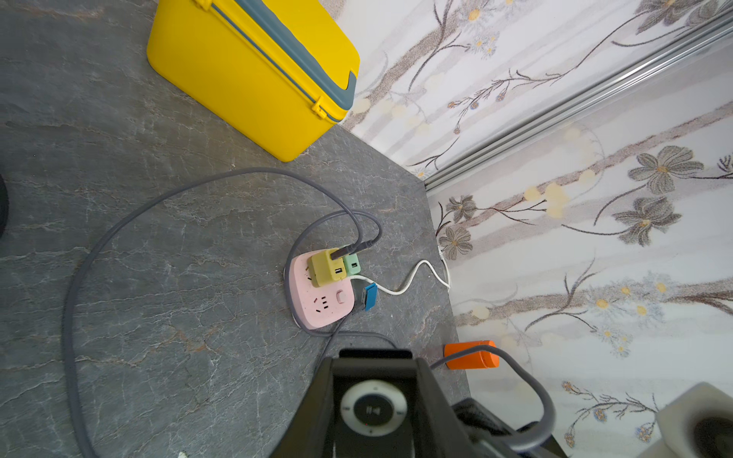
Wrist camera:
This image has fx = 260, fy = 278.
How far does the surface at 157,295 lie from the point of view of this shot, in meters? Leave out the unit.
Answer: 0.245
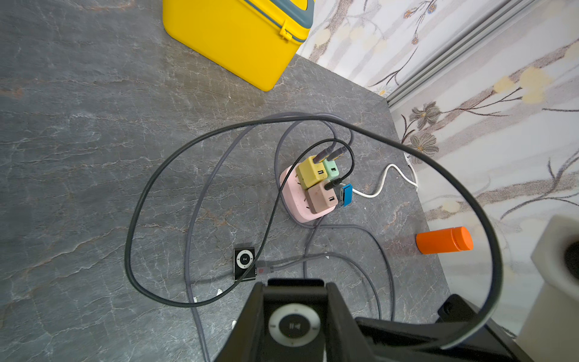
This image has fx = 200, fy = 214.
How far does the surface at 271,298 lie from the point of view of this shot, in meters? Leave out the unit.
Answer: 0.081
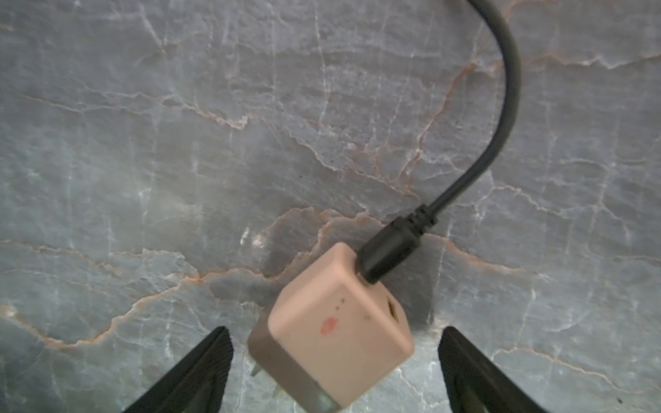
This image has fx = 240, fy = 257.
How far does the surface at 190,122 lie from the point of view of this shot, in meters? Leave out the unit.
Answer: 0.093
